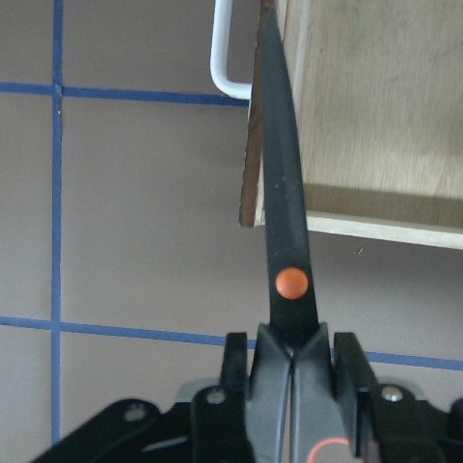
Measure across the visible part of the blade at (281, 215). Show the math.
Actual span ≈ 10.4 cm
Edges: (262, 34), (296, 346)
Span in pixels = √((296 − 262)² + (346 − 34)²) = 314 px
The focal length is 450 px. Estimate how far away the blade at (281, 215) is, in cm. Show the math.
Depth = focal length × actual span / span in pixels = 450 × 10.4 / 314 = 14.9 cm
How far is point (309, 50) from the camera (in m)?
0.298
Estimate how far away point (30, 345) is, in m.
0.475
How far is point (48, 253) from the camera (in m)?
0.464
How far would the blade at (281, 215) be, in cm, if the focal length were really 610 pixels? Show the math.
Depth = focal length × actual span / span in pixels = 610 × 10.4 / 314 = 20.2 cm
